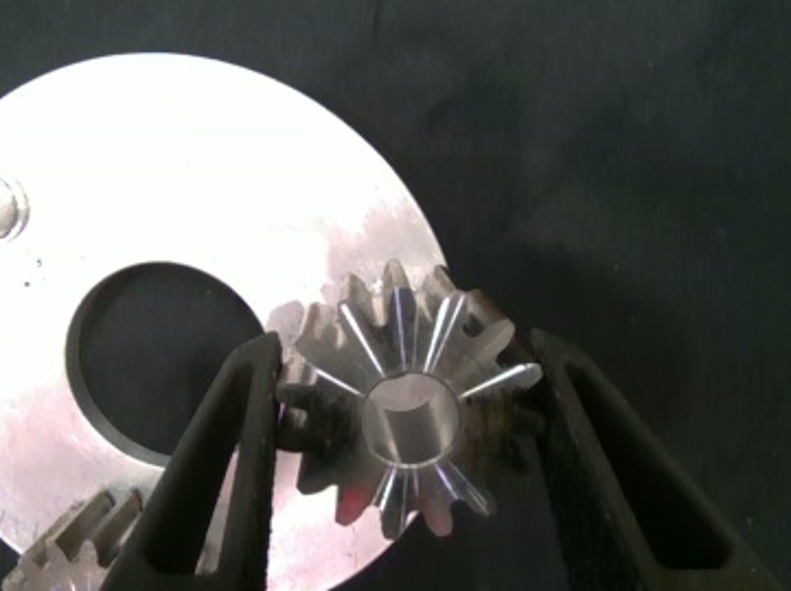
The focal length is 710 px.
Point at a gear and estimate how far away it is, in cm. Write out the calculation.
Location: (397, 388)
Endpoints: (362, 514), (446, 274)
Size in the image = √((446 − 362)² + (514 − 274)²) = 254 px
True size ≈ 4.1 cm
Depth = focal length × true size / size in the image = 710 × 4.1 / 254 = 11.5 cm
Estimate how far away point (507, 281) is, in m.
0.160
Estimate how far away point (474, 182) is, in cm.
15.5
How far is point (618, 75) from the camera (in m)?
0.146
